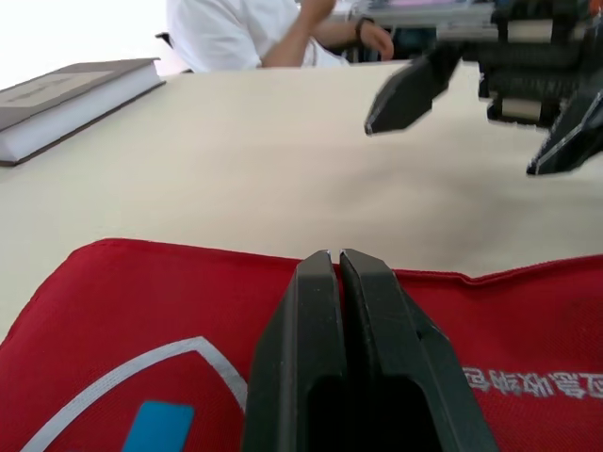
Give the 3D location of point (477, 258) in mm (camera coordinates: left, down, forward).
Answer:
(-82, 15, 174)

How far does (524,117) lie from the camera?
0.589 feet

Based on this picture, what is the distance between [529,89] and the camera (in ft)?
0.561

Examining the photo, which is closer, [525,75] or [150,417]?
[150,417]

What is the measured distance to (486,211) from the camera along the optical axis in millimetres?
201

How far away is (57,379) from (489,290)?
0.429ft

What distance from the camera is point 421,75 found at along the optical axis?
18.5cm

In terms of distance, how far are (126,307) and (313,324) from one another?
80mm

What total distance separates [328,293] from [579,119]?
108 millimetres

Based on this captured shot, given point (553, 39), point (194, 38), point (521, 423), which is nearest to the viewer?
point (521, 423)

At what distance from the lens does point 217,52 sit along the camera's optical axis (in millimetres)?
787

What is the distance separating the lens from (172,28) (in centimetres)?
79.1

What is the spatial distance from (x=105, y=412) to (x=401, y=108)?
177mm

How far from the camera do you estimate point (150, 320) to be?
0.374 feet

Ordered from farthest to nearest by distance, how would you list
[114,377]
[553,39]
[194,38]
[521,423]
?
[194,38], [553,39], [114,377], [521,423]

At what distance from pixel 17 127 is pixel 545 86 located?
1.451 ft

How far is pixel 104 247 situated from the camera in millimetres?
140

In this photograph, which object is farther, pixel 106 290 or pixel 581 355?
pixel 106 290

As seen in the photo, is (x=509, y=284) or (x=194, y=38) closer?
(x=509, y=284)

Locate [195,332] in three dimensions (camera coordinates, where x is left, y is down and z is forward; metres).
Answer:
(0.032, 0.032, 0.110)

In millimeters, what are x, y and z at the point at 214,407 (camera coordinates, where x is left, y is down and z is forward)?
(23, 47, 95)

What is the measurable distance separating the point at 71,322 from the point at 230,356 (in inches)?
2.16

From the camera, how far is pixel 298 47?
869 millimetres
